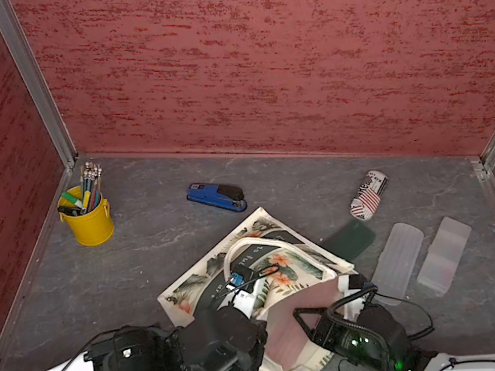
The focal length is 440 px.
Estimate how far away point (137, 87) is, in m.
1.091
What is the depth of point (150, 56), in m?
1.016
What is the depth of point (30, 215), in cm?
107.8
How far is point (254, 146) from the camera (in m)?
1.247
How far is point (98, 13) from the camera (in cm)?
94.2
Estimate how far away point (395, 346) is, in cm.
65.4
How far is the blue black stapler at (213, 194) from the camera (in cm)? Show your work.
Edge pixels: (185, 191), (241, 198)
Physical size ≈ 14.5 cm
Size in pixels = sqrt((241 - 185)^2 + (198 - 191)^2) = 56 px
Depth = focal length * physical size / size in pixels = 440 * 14.5 / 56 = 113.9 cm
